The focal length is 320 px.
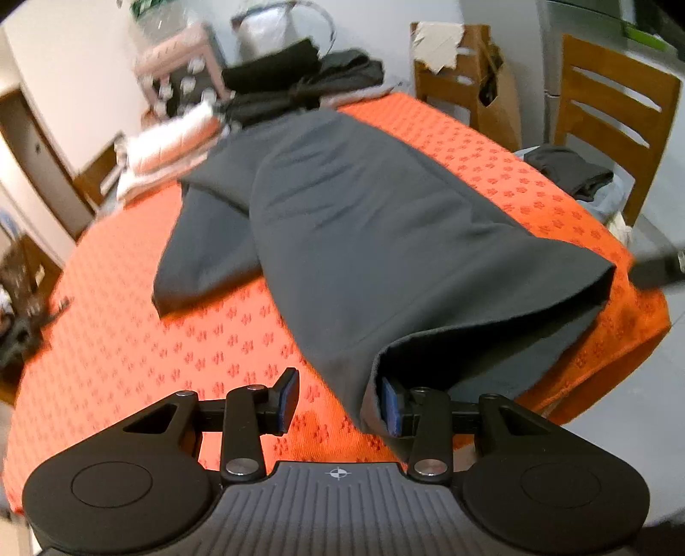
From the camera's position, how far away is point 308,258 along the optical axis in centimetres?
24.7

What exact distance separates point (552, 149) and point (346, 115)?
67.3 cm

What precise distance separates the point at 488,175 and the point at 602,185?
59.2cm

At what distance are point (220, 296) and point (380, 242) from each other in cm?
15.6

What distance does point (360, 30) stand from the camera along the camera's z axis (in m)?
0.942

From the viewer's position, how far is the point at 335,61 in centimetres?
52.3

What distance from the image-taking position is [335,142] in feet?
1.050

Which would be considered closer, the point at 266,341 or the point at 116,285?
the point at 266,341

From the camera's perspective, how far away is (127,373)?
0.854ft

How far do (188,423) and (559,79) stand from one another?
51.56 inches

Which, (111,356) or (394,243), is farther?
(111,356)

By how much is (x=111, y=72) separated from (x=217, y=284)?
127.2cm

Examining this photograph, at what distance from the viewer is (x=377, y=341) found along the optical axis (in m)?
0.168

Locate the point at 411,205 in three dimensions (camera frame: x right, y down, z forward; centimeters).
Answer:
(6.2, -7.8, 25.8)

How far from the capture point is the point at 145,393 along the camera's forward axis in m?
0.239

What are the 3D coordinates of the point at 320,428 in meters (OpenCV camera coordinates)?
(-0.010, 0.080, 0.186)

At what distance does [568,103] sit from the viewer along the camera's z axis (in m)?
0.652

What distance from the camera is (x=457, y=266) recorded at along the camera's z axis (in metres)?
0.205

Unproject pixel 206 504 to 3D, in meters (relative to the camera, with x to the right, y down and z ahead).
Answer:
(-0.025, 0.039, 0.048)

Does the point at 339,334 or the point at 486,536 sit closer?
the point at 486,536

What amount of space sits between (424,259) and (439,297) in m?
0.056

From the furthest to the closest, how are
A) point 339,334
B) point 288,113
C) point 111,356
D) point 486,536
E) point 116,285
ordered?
point 288,113, point 116,285, point 111,356, point 339,334, point 486,536

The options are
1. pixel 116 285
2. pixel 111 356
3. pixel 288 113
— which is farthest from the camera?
pixel 288 113
